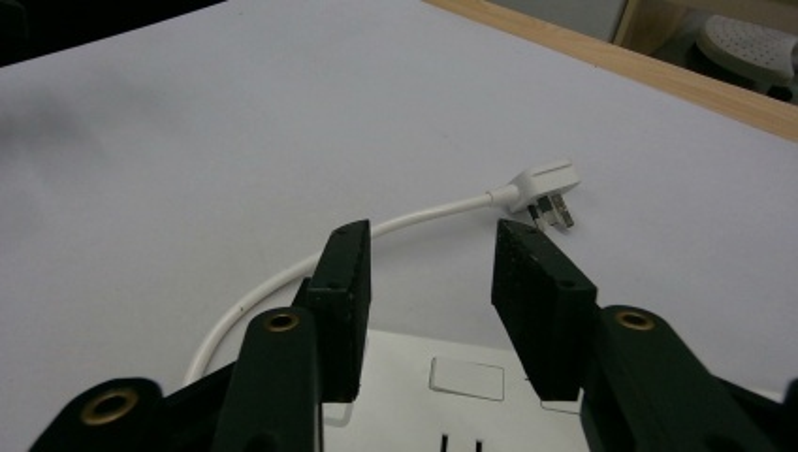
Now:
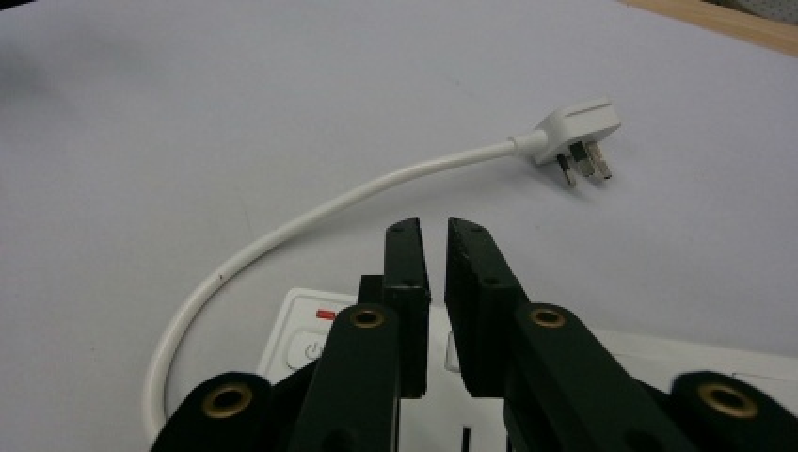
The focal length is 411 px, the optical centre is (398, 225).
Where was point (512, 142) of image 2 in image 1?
[489, 195]
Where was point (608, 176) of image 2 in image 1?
[571, 224]
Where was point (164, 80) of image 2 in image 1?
[186, 128]
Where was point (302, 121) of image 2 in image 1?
[309, 169]
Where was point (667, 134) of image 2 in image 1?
[623, 187]
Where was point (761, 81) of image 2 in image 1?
[704, 141]
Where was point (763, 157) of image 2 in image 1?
[701, 209]
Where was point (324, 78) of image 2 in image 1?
[329, 129]
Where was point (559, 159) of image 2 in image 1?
[530, 209]
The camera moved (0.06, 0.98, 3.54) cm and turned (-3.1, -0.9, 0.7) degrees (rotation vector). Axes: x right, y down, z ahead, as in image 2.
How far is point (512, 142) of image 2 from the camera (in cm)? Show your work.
Same point in image 1: (489, 195)
Lens distortion: small
Corrected for the turn = (489, 195) rotated by (3.1, 0.9, -0.7) degrees = (496, 171)
Shift in y = 171 − 142 = 29 px
Pixels from centre = 171 − 225 = -54 px
Depth = (focal length × move down − pixels from centre × move ahead) / shift = (411 × 0.98 − (-54) × 3.54) / 29 = (402.78 − (-191.16)) / 29 = 593.94 / 29 = 20.5 cm
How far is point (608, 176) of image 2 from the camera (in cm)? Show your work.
Same point in image 1: (571, 224)
Lens distortion: small
Corrected for the turn = (571, 224) rotated by (3.1, 0.9, -0.7) degrees = (579, 199)
Shift in x = 579 − 608 = -29 px
Pixels from centre = 579 − 398 = 181 px
Depth = (focal length × move right − pixels from centre × move ahead) / shift = (411 × 0.06 − 181 × 3.54) / (-29) = (24.66 − 640.74) / (-29) = -616.08 / (-29) = 21.2 cm
